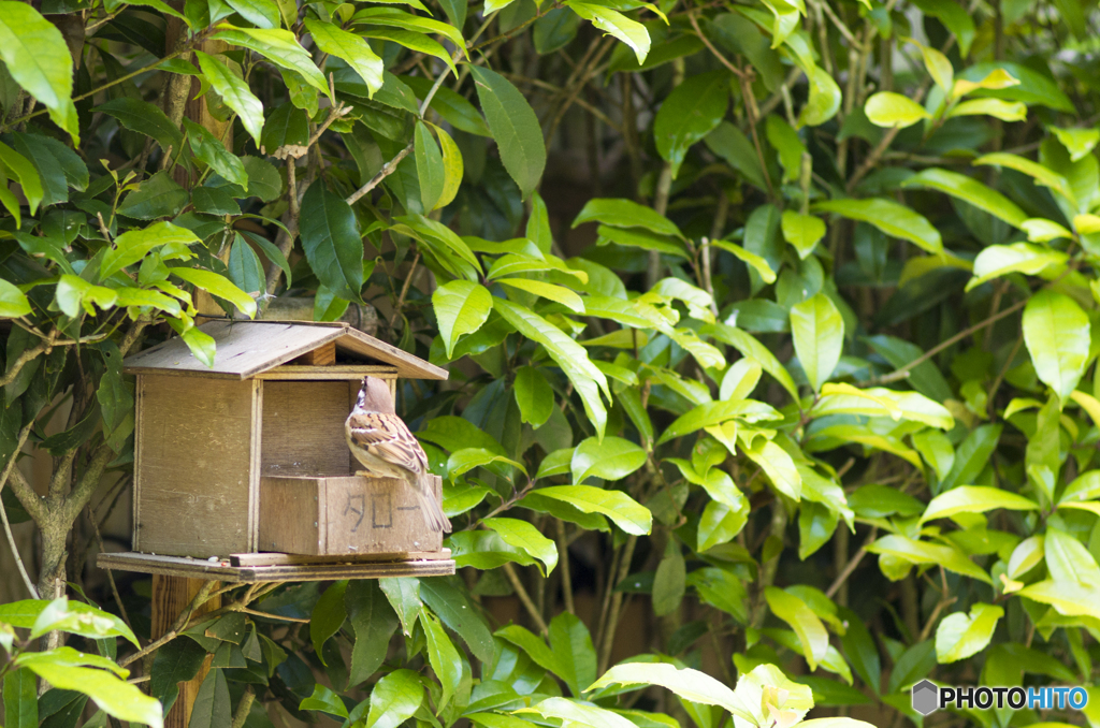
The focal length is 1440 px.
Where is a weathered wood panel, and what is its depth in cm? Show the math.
Location: (196, 465)
Edge pixels: (193, 555), (198, 379)
Span in the image = √((198 - 193)² + (555 - 379)²) = 176 px
Real span ≈ 14.9 cm
Distance from the camera = focal length · real span / span in the image = 1440 · 14.9 / 176 = 121.9 cm
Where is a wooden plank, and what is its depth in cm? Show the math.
Location: (268, 573)
Edge pixels: (96, 563), (452, 573)
Span in the image = √((452 - 96)² + (573 - 563)²) = 356 px
Real span ≈ 29.4 cm
Distance from the camera = focal length · real span / span in the image = 1440 · 29.4 / 356 = 118.9 cm
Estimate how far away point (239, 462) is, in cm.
119.5
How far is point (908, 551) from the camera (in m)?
1.59
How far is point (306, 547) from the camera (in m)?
1.16
